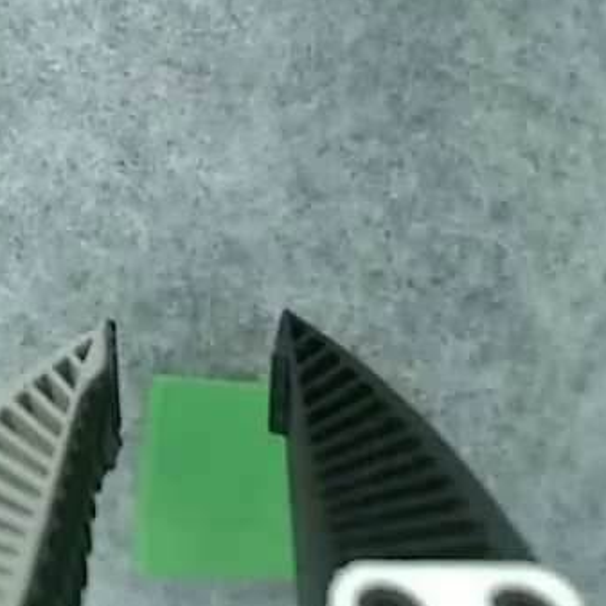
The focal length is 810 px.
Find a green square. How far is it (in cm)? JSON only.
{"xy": [214, 477], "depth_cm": 15.1}
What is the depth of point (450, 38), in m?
0.175
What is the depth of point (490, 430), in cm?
16.8
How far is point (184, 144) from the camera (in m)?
0.164
